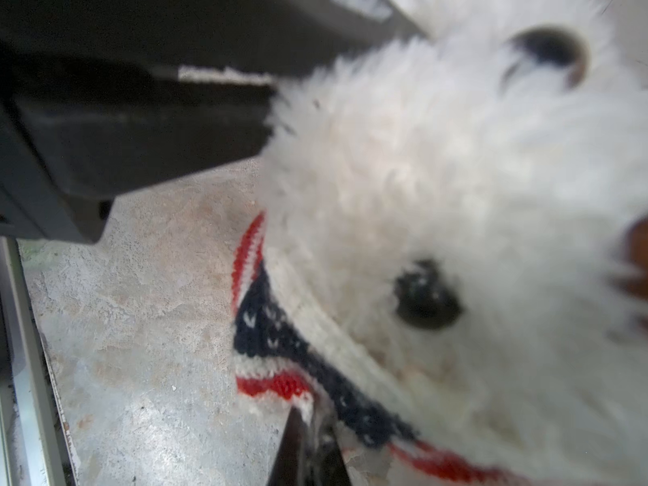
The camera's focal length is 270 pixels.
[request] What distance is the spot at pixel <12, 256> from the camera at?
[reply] about 209mm
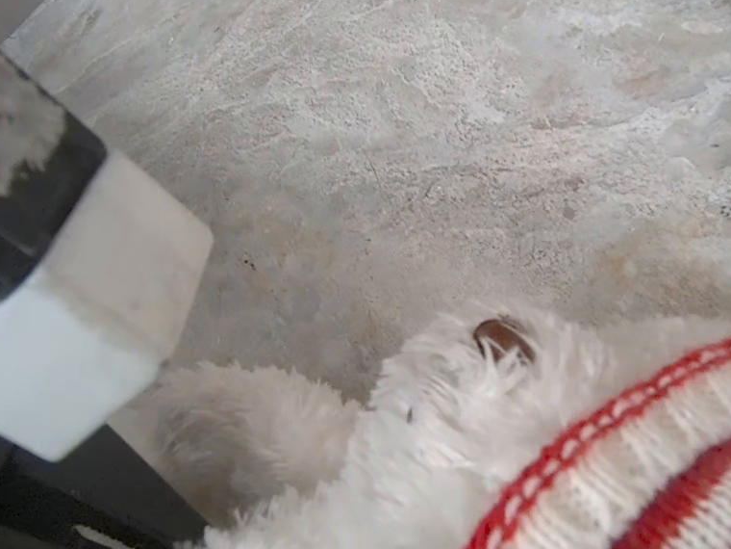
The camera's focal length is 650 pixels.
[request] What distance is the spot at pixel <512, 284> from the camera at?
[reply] about 252mm
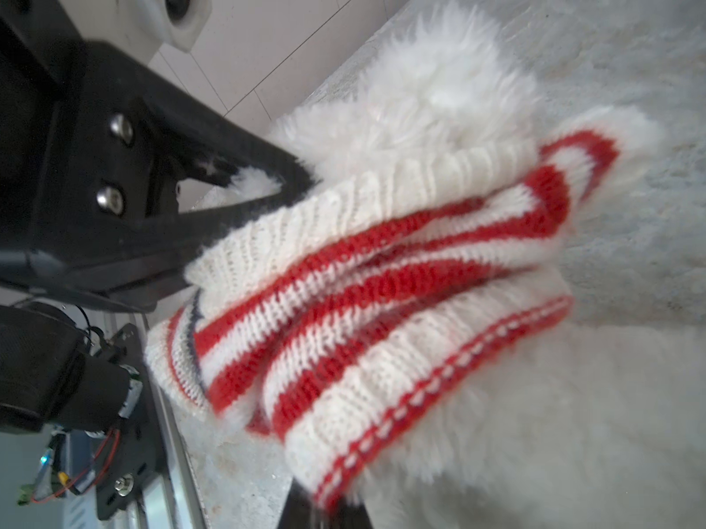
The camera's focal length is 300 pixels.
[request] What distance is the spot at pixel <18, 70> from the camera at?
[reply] about 68mm
